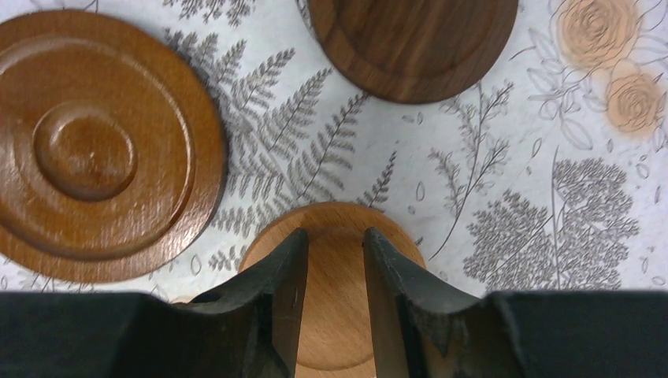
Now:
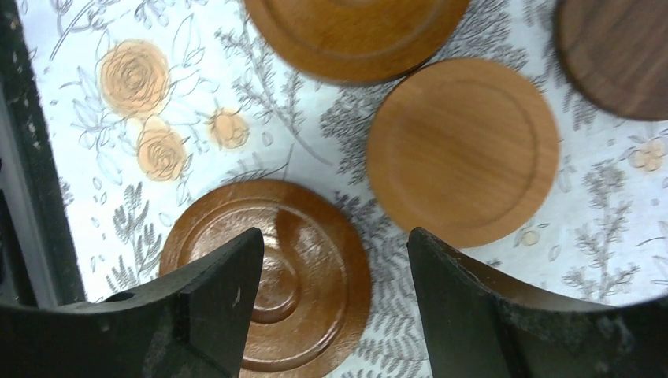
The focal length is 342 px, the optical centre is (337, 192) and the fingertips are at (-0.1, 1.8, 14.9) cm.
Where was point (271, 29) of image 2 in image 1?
out of view
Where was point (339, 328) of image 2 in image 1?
[187, 196]
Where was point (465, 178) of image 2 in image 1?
out of view
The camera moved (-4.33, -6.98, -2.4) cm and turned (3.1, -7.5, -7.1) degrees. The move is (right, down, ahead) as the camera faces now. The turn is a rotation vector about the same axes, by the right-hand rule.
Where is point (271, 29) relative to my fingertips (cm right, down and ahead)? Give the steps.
Same point in image 1: out of view, so can't triangulate
Depth by eye ≈ 16.0 cm
Right of the camera = (x − centre x) × depth ÷ focal length = (271 − 337) × 16.0 ÷ 342 = -3.1 cm
Down from the camera = (y − centre y) × depth ÷ focal length = (29 − 192) × 16.0 ÷ 342 = -7.6 cm
From the fingertips = (right, down, depth) − fingertips = (-3.1, -7.6, 16.0) − (-0.1, 1.8, 14.9) = (-3.0, -9.4, 1.1) cm
Would closing now pinch that exact spot? no
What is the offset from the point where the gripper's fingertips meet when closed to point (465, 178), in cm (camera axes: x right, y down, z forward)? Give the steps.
Same point in image 1: out of view, so can't triangulate
Depth by eye ≈ 16.2 cm
Right of the camera = (x − centre x) × depth ÷ focal length = (465 − 337) × 16.2 ÷ 342 = 6.1 cm
Down from the camera = (y − centre y) × depth ÷ focal length = (178 − 192) × 16.2 ÷ 342 = -0.7 cm
From the fingertips = (right, down, depth) − fingertips = (6.1, -0.7, 16.2) − (-0.1, 1.8, 14.9) = (6.2, -2.5, 1.3) cm
Would closing now pinch that exact spot? no
